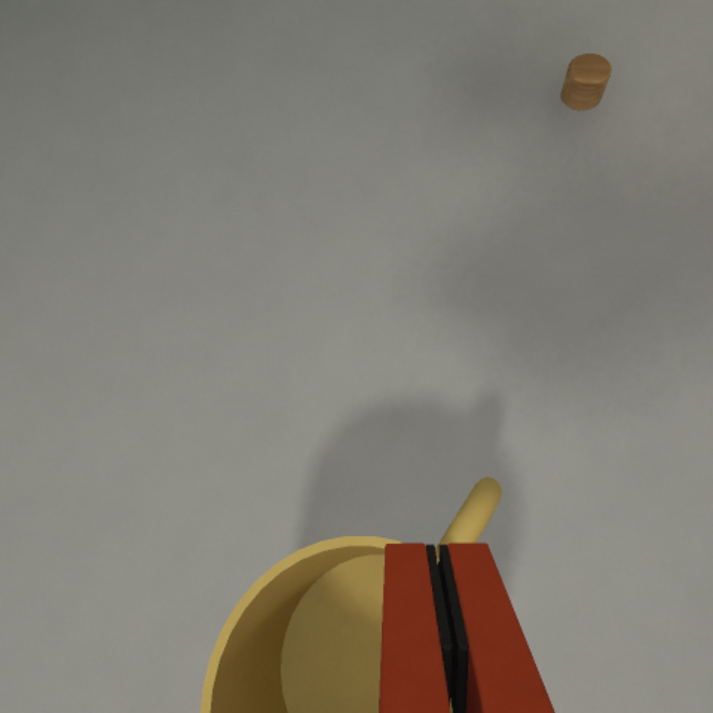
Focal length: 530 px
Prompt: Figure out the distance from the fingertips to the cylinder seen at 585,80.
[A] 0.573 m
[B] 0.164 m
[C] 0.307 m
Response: [C]

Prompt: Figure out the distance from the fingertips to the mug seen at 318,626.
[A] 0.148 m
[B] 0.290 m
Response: [A]

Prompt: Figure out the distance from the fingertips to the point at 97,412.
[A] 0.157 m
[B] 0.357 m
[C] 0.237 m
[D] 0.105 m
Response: [C]

